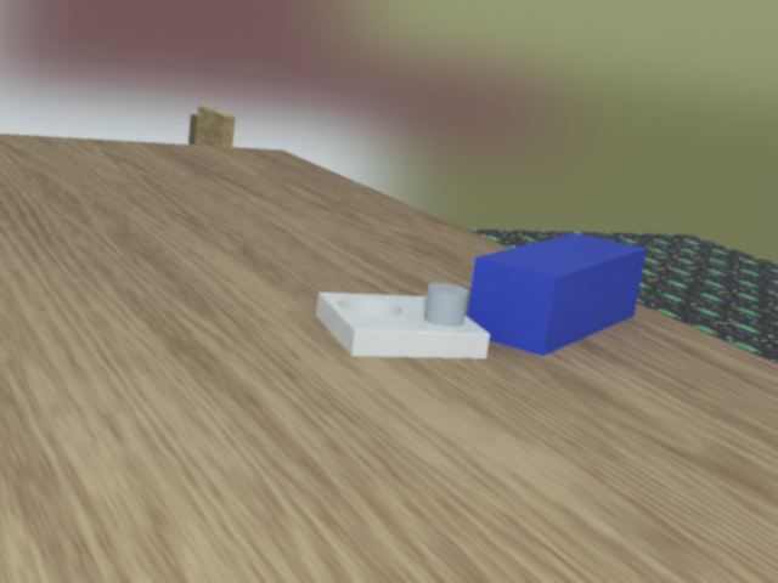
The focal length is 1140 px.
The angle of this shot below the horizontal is 14°.
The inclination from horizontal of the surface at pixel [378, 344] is 90°.
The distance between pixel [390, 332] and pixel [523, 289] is 102 mm.
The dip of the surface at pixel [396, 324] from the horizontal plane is 0°.
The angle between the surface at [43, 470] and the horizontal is 0°.
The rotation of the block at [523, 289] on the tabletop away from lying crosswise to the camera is 57°.
